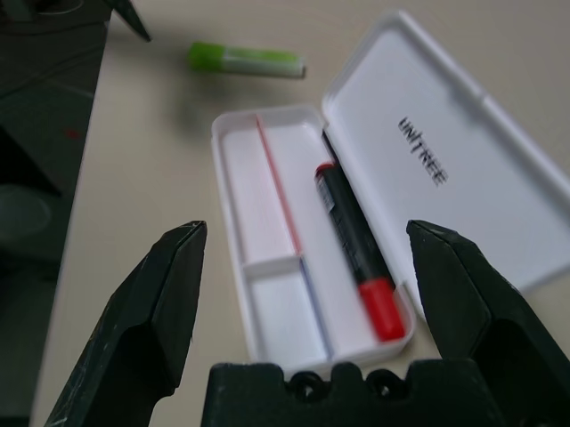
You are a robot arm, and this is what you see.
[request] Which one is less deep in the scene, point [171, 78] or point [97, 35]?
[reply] point [171, 78]
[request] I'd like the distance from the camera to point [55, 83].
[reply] approximately 137.4 centimeters
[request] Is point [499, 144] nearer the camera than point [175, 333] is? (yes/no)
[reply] no
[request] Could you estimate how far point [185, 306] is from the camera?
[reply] approximately 9.9 centimeters
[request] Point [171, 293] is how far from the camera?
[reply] approximately 8.7 centimeters
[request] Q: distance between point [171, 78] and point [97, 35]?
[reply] approximately 165.7 centimeters
